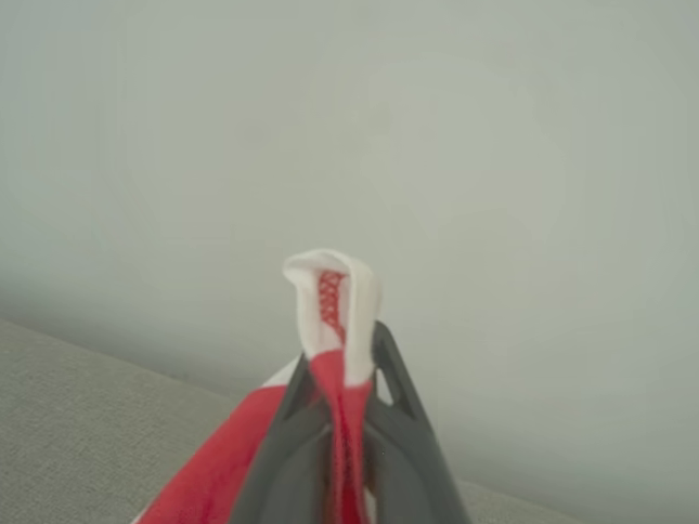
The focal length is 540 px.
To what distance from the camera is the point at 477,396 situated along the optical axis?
0.439 meters

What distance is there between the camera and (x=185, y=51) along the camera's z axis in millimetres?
410

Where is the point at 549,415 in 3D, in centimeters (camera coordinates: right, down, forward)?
(16.6, 12.6, 42.1)

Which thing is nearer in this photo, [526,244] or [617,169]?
[617,169]

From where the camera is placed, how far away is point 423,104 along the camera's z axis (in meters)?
0.362

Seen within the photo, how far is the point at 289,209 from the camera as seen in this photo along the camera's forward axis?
1.414 feet

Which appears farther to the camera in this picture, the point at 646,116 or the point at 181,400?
the point at 181,400

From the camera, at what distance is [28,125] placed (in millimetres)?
493

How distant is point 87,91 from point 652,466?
555mm

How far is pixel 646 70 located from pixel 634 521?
1.206 ft

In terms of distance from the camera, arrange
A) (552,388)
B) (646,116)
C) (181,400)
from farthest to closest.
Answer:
(552,388)
(181,400)
(646,116)

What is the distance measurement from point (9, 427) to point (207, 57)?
284 mm

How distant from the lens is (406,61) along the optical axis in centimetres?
35.6

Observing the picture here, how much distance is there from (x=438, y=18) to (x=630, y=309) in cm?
23.2

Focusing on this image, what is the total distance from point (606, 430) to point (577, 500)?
8.6 centimetres

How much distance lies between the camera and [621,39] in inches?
12.14

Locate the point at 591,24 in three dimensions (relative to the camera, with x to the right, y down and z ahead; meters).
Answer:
(0.138, -0.135, 0.311)

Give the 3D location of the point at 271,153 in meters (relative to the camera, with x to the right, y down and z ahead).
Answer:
(-0.058, -0.082, 0.418)

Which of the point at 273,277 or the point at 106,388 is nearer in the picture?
the point at 106,388

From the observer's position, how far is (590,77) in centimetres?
32.1

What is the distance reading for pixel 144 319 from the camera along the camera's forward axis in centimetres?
54.5

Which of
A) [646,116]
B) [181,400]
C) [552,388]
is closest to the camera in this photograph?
[646,116]

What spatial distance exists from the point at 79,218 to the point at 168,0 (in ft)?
0.739
